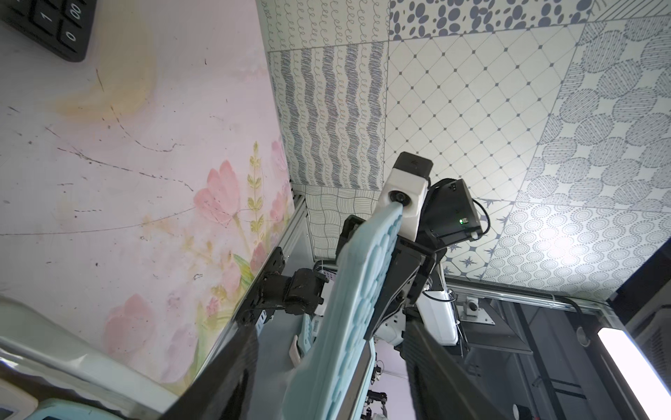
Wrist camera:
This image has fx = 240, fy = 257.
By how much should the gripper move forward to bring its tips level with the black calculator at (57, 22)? approx. 0.167 metres
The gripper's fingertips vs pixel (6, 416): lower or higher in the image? higher
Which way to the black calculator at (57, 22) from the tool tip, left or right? left
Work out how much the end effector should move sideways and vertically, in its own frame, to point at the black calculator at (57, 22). 0.219 metres to the left, 0.125 metres up
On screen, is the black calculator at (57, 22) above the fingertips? yes
